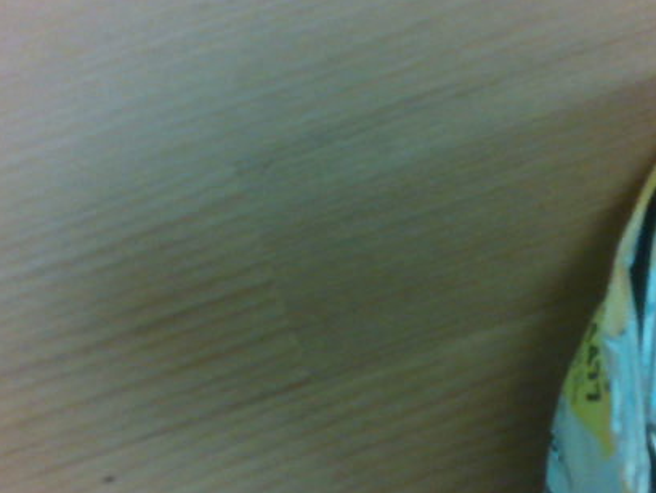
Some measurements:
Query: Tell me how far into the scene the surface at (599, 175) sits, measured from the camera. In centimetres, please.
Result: 14.7 cm.
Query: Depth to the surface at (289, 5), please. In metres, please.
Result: 0.144 m.
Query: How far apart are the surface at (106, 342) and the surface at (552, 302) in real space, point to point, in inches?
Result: 2.7 in.
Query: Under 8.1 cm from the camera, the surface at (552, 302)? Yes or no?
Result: No.
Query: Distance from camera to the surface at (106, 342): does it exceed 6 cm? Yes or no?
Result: Yes.
